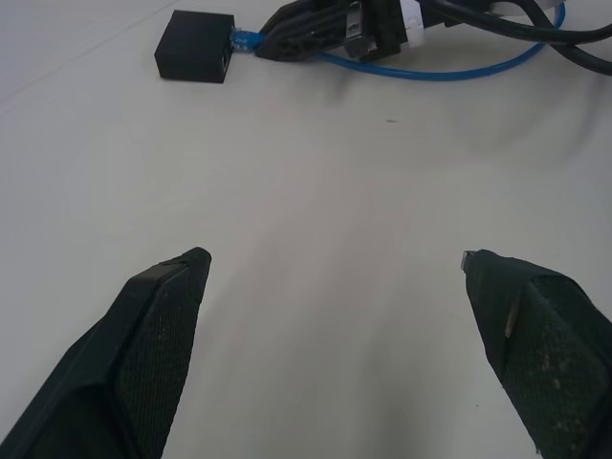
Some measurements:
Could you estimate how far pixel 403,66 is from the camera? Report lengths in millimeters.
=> 260
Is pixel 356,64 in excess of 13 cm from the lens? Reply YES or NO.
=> YES
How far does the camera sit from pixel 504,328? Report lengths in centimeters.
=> 8.0
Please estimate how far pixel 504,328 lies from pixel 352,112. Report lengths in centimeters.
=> 18.2
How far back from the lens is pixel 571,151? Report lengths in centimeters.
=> 22.3
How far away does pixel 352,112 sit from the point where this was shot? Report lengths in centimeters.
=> 23.5
